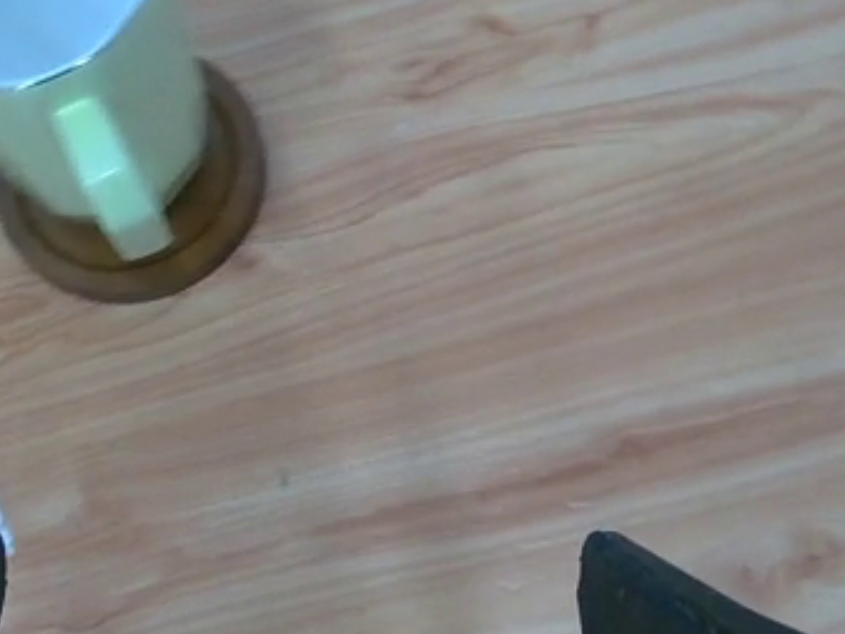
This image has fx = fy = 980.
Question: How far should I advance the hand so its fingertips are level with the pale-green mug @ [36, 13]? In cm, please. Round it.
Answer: 22 cm

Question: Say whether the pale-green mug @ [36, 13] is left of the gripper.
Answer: Yes

